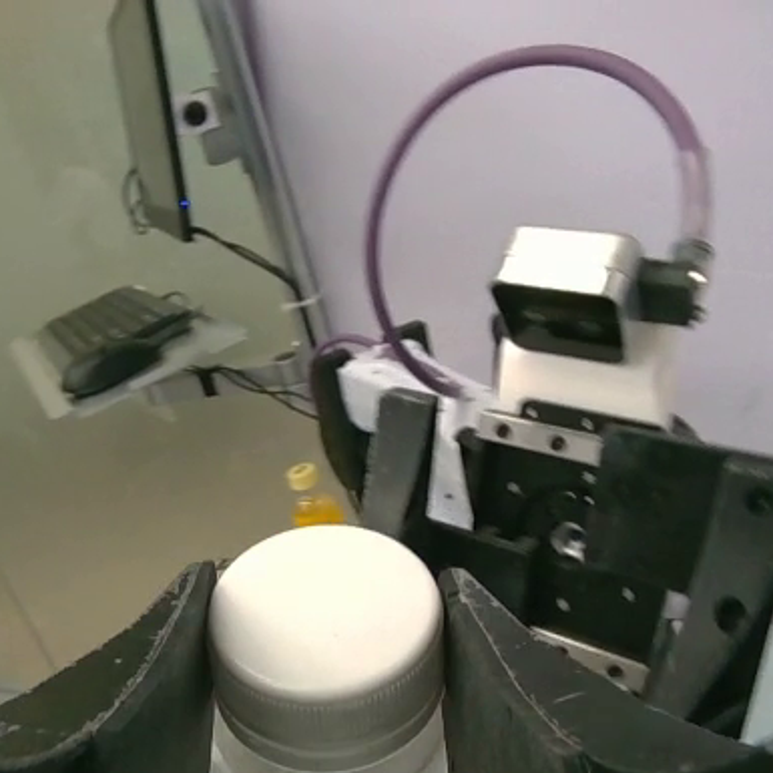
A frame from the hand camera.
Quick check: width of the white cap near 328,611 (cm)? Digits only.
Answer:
3.6
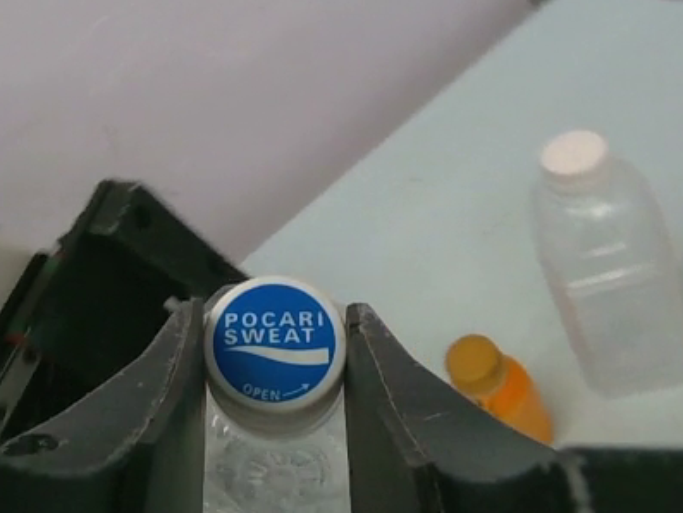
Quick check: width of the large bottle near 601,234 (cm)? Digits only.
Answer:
7.9
